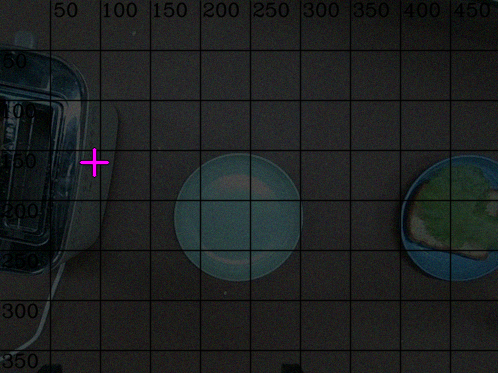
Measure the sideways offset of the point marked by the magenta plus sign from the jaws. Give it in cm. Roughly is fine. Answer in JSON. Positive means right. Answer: {"right_cm": -12}
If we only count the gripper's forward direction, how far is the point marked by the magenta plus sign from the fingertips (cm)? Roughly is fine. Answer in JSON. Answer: {"answer_cm": 31}
